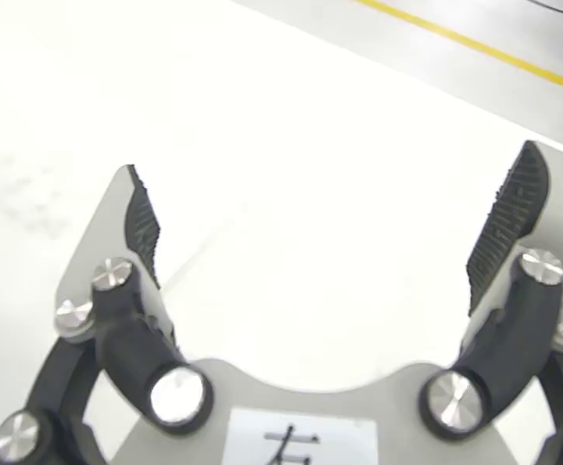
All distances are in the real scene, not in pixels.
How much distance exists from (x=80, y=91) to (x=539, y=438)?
1.518 ft

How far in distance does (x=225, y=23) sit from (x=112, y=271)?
434 mm

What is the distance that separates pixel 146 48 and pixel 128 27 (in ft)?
0.162

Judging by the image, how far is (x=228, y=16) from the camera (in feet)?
1.434

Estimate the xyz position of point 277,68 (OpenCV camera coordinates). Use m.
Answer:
(-0.003, -0.182, 0.395)

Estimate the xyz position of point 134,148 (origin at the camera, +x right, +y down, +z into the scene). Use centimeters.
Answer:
(-12.9, -7.3, 32.8)

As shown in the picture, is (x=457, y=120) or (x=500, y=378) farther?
(x=457, y=120)

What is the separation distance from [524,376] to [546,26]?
2559 mm

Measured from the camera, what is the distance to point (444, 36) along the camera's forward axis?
167.0 centimetres

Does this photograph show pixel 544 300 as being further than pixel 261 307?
No

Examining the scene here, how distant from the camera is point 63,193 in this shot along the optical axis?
0.302 metres

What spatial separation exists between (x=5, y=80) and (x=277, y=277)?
334 millimetres

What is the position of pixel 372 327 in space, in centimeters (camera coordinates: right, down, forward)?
(6.5, 6.5, 27.8)

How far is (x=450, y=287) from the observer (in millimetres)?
295

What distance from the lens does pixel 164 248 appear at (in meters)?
0.291

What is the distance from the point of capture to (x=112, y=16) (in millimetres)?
416

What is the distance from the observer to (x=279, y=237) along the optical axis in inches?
11.92

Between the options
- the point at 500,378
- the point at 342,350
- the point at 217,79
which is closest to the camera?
the point at 500,378

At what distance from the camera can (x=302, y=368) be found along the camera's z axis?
26.3 cm

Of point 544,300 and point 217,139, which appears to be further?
point 217,139

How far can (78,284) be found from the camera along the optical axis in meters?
0.089

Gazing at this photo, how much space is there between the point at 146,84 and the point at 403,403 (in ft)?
1.258

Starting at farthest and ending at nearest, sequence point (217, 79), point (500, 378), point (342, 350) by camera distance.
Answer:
1. point (217, 79)
2. point (342, 350)
3. point (500, 378)
